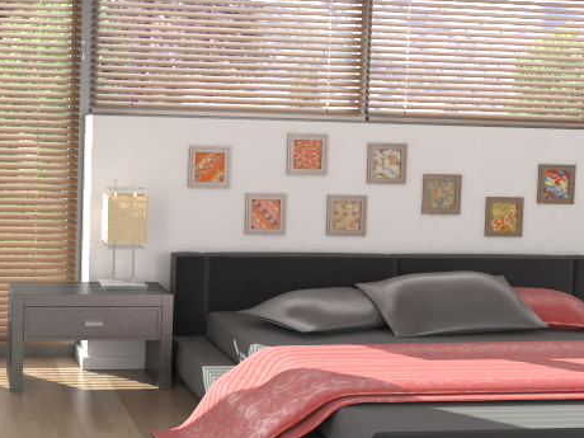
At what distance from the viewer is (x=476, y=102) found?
604cm

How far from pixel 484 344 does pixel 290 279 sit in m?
1.16

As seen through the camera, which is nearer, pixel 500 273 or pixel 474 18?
pixel 500 273

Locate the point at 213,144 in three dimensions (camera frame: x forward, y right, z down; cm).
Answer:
(536, -37, -36)

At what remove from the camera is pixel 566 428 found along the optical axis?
3.40 meters

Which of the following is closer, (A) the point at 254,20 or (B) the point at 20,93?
(B) the point at 20,93

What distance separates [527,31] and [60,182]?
258 cm

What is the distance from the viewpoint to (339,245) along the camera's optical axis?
18.3ft

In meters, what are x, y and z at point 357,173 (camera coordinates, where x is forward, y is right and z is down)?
(5.58, 0.31, -0.22)

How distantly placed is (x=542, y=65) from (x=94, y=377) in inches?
113

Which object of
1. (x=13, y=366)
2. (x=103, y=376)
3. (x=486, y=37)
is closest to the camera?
(x=13, y=366)

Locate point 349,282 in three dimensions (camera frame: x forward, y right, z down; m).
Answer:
(5.42, 0.27, 0.30)

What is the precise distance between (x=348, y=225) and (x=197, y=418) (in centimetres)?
172

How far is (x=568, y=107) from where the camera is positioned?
6.18m

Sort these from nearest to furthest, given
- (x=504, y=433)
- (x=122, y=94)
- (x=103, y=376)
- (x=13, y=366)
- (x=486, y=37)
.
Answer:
(x=504, y=433)
(x=13, y=366)
(x=103, y=376)
(x=122, y=94)
(x=486, y=37)

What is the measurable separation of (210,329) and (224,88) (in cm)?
125

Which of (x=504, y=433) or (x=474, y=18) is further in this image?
(x=474, y=18)

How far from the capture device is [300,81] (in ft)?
18.9

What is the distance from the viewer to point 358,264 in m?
5.42

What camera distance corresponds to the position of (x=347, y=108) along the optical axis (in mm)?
5896

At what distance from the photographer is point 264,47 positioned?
223 inches

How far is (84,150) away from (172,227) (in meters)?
0.60

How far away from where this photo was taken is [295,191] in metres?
5.50
